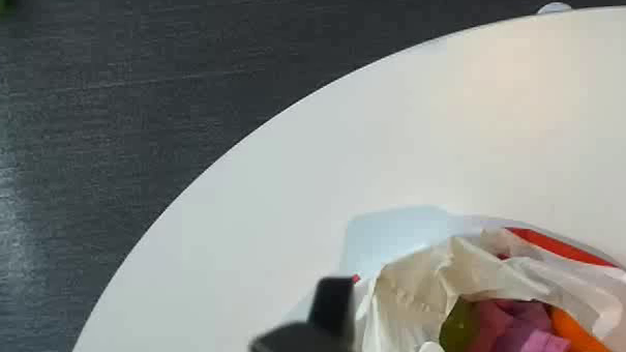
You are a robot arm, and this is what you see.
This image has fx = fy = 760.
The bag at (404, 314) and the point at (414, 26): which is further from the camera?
The point at (414, 26).
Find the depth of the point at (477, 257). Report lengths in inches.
19.1 in.
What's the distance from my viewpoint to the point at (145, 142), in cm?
146.3 cm.
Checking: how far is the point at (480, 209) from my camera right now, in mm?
575 mm.
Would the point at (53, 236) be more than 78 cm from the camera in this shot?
Yes.
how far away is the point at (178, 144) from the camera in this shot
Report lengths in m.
1.455 m.
